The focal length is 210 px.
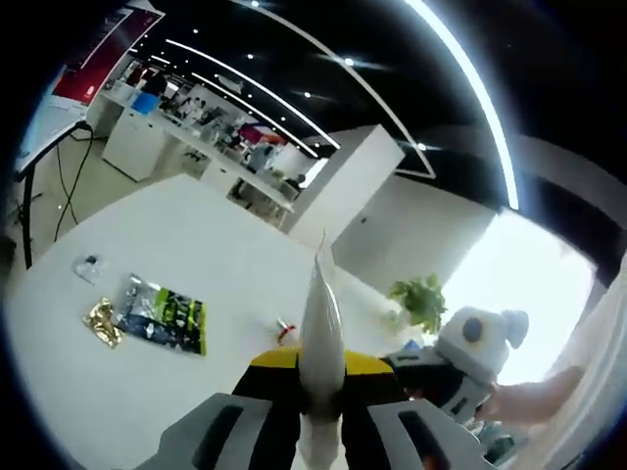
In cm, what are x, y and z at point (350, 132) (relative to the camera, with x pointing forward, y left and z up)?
(299.6, -44.3, 205.1)

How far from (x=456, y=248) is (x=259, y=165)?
3571mm

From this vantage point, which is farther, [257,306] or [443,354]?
[257,306]

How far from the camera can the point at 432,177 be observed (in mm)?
2916

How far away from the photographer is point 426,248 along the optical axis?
2.643 metres

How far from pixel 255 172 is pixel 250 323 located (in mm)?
3583

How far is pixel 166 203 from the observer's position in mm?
498

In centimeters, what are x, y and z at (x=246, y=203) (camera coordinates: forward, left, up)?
(307.5, 122.9, 84.2)

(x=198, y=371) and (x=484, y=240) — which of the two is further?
(x=484, y=240)

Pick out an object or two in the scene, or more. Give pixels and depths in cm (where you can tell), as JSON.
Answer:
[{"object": "red band", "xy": [284, 333]}, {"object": "green-and-silver foil packet", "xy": [157, 318], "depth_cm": 22.6}, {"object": "white table", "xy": [206, 255], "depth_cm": 46.9}, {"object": "gold wrapper", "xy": [101, 323]}]

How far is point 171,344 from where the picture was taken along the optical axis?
0.216m

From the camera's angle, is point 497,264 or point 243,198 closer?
point 497,264

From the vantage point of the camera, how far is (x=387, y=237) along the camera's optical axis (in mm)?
3196

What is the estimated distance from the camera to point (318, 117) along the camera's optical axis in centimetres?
368.2

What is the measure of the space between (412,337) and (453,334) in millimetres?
982

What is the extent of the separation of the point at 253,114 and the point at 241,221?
4794mm

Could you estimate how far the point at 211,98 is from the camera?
11.265ft

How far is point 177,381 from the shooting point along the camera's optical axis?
0.591 feet
